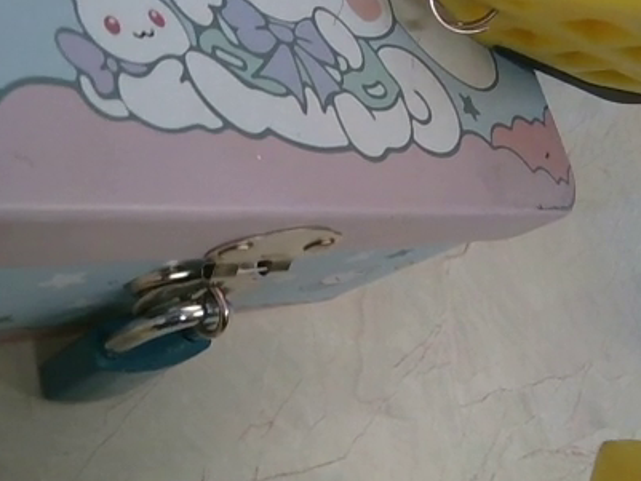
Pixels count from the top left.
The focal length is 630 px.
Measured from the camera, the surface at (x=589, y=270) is 32 cm away.
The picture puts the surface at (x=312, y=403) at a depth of 17 cm.
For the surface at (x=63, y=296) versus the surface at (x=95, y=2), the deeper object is the surface at (x=63, y=296).
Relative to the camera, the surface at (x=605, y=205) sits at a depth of 37 cm.
